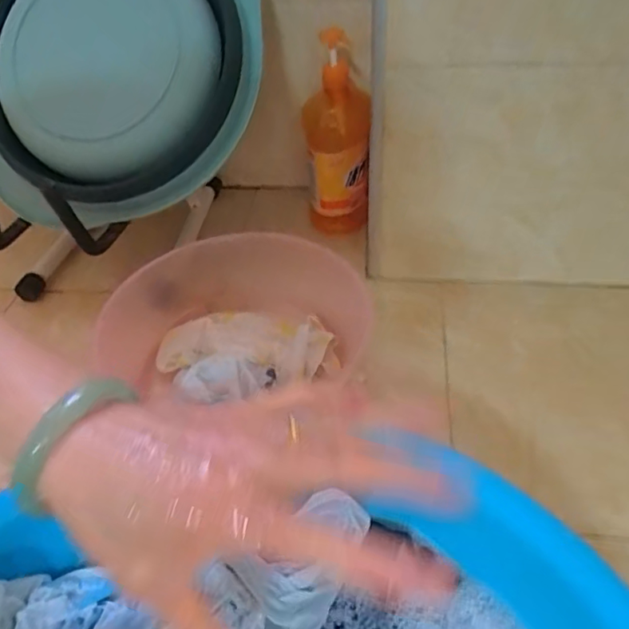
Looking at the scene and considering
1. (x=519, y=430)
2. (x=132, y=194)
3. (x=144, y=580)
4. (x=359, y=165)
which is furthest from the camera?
(x=359, y=165)

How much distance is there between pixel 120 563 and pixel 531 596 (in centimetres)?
26.0

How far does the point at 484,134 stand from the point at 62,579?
575mm

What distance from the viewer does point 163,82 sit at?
0.673m

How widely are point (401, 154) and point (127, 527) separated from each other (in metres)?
0.520

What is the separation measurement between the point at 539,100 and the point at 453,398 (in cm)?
32.7

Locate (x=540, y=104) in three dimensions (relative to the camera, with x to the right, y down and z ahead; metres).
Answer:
(0.232, -0.215, 0.556)

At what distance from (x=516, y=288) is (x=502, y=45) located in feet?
1.040

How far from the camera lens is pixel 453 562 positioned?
384 millimetres

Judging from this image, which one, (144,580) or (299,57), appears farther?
(299,57)

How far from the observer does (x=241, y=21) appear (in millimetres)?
627

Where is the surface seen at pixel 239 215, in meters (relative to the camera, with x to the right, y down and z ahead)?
(-0.140, -0.183, 1.005)

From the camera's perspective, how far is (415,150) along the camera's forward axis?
0.624 metres

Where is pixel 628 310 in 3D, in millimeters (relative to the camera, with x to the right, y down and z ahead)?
(395, -5, 682)

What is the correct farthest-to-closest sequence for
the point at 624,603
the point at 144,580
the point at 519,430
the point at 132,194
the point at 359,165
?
1. the point at 359,165
2. the point at 132,194
3. the point at 519,430
4. the point at 624,603
5. the point at 144,580

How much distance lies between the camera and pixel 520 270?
2.408 ft

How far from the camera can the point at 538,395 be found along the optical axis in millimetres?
604

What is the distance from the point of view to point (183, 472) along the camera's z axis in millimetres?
224

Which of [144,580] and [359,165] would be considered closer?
[144,580]

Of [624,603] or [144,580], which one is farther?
[624,603]

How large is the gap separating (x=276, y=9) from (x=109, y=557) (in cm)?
74.0

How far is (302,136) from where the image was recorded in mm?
797

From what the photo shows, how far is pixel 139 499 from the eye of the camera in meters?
0.220
